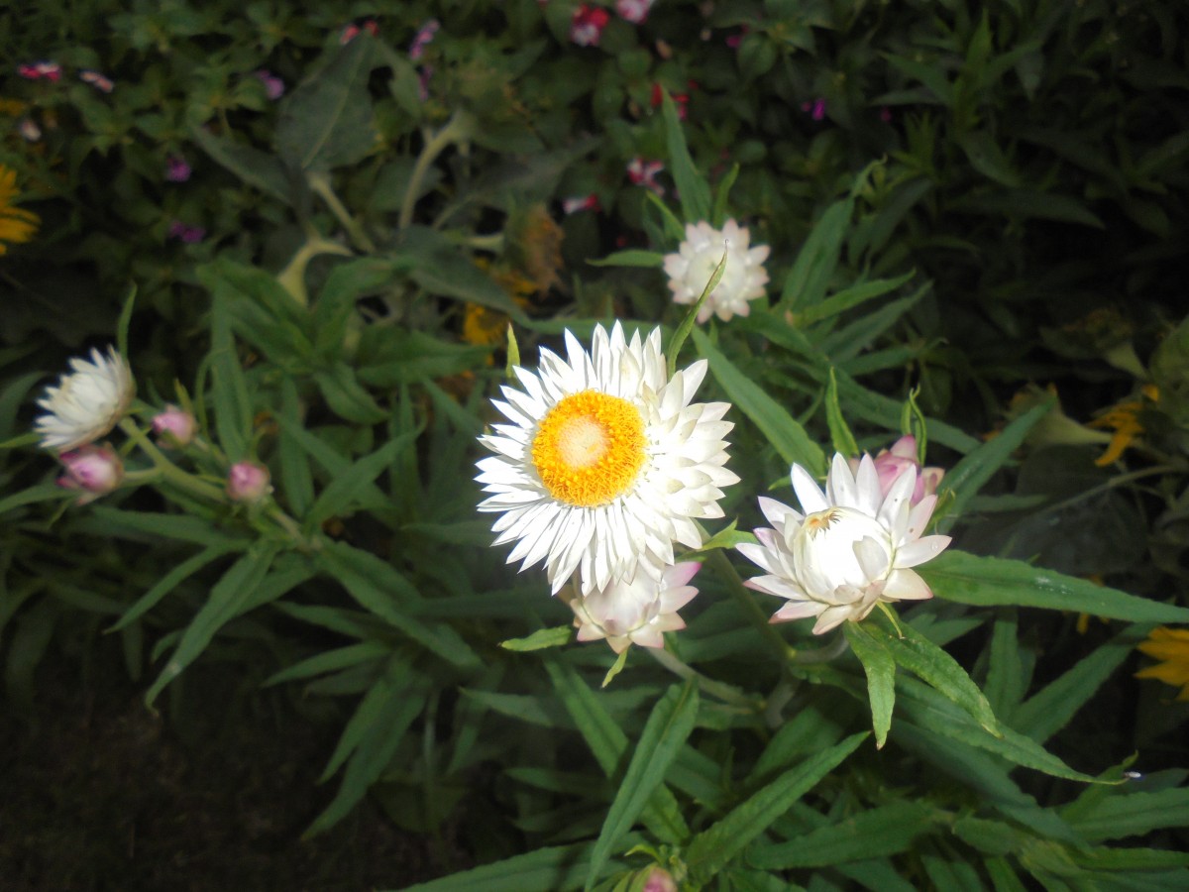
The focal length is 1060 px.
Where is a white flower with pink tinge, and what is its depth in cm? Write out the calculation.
Location: (843, 545)
Edges: (745, 583), (931, 513)
Span in pixels = sqrt((931 - 745)**2 + (583 - 513)**2) = 199 px
Actual span ~ 3.5 cm
Distance from the camera = focal length * actual span / span in pixels = 1060 * 3.5 / 199 = 18.6 cm
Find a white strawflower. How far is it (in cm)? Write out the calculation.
Location: (605, 460)
Edges: (522, 570), (698, 361)
Span in pixels = sqrt((698 - 522)**2 + (570 - 361)**2) = 273 px
Actual span ~ 5.1 cm
Distance from the camera = focal length * actual span / span in pixels = 1060 * 5.1 / 273 = 19.8 cm
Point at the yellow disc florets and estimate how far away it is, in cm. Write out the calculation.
Location: (590, 448)
Edges: (553, 496), (625, 399)
Span in pixels = sqrt((625 - 553)**2 + (496 - 399)**2) = 121 px
Actual span ~ 2.2 cm
Distance from the camera = focal length * actual span / span in pixels = 1060 * 2.2 / 121 = 19.3 cm
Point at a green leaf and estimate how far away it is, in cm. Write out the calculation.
Location: (611, 747)
Edges: (547, 656), (680, 839)
Span in pixels = sqrt((680 - 547)**2 + (839 - 656)**2) = 226 px
Actual span ~ 5.5 cm
Distance from the camera = focal length * actual span / span in pixels = 1060 * 5.5 / 226 = 25.8 cm
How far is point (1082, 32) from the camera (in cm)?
34.3
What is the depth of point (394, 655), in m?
0.340
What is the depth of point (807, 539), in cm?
18.1
